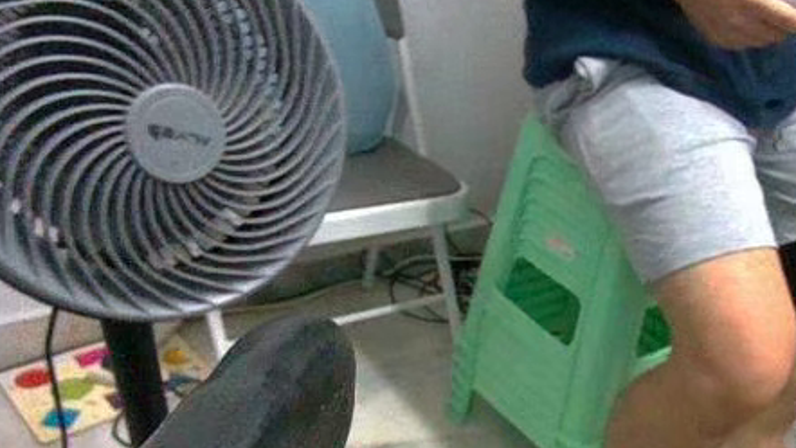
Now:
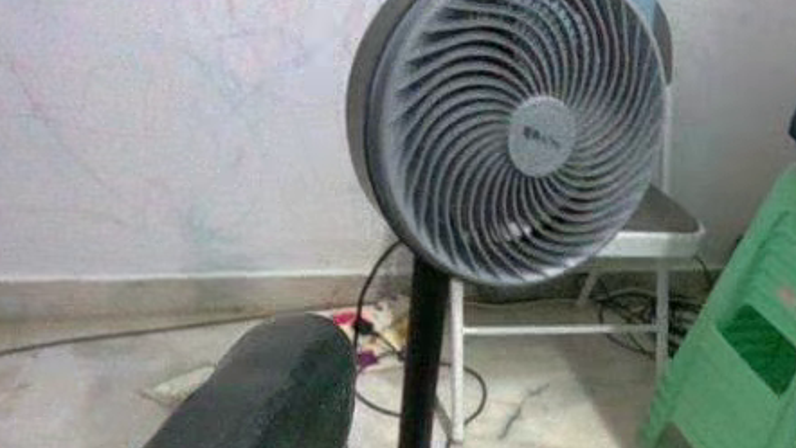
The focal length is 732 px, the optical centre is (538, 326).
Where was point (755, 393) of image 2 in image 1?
[545, 346]
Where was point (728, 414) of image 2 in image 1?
[525, 373]
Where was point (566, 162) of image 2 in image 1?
[223, 158]
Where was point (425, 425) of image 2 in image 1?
out of view
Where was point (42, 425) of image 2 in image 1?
out of view
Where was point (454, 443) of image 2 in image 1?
out of view
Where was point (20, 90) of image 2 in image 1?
out of view
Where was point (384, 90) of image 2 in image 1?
out of view
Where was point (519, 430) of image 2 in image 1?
hidden
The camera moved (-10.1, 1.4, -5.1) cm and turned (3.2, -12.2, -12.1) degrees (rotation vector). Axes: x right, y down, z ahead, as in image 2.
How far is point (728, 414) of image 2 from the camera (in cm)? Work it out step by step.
Same point in image 1: (525, 373)
Lens distortion: small
With the camera's turn undone = (525, 373) rotated by (-3.2, 12.2, 12.1) degrees = (668, 428)
Shift in x = 668 − 728 = -60 px
Pixels from centre = 668 − 538 = 130 px
Depth = (focal length × move right − pixels from centre × move ahead) ÷ shift = (732 × (-10.1) − 130 × (-5.1)) ÷ (-60) = (-7393.2 − (-663)) ÷ (-60) = -6730.2 ÷ (-60) = 112.2 cm
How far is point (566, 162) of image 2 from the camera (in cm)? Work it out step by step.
Same point in image 1: (223, 158)
Lens distortion: small
With the camera's turn undone = (223, 158) rotated by (-3.2, 12.2, 12.1) degrees = (430, 167)
Shift in x = 430 − 566 = -136 px
Pixels from centre = 430 − 538 = -108 px
Depth = (focal length × move right − pixels from centre × move ahead) ÷ shift = (732 × (-10.1) − (-108) × (-5.1)) ÷ (-136) = (-7393.2 − 550.8) ÷ (-136) = -7944 ÷ (-136) = 58.4 cm
